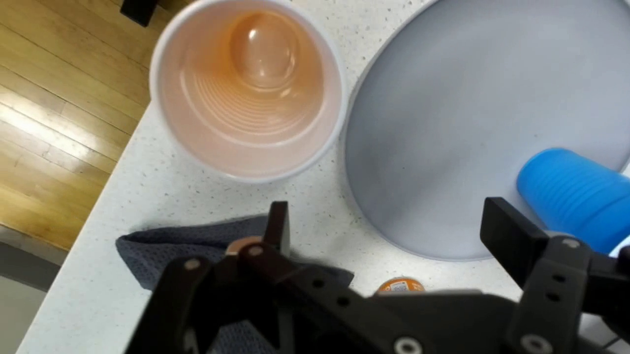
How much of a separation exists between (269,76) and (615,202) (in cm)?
26.5

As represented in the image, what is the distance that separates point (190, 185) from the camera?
12.80 inches

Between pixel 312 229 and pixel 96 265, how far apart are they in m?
0.220

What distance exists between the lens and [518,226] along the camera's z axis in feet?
0.427

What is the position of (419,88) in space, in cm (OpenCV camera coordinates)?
(8.3, -6.9, 29.4)

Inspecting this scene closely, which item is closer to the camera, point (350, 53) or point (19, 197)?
point (350, 53)

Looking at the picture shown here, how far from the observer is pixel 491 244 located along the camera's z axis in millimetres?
153

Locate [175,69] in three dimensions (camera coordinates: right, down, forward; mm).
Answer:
(-71, -52, 180)

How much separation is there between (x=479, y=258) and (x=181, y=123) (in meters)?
0.324

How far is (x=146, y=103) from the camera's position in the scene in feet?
3.808

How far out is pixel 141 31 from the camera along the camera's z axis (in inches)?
41.54

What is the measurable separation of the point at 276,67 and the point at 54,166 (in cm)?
130.4

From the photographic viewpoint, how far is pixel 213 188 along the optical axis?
32.8 cm

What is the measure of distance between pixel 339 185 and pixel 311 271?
244mm

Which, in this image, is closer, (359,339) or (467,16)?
(359,339)

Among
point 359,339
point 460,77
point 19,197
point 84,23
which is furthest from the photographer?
point 19,197

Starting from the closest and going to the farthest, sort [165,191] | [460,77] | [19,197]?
[460,77] → [165,191] → [19,197]

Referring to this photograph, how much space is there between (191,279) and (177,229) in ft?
0.872

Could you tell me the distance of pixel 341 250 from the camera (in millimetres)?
375

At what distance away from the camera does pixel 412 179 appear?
0.335 metres

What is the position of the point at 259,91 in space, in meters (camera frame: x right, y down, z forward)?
(-0.046, -0.063, 0.280)

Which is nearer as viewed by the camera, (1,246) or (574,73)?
(574,73)

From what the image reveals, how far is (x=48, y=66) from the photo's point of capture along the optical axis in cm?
108.2
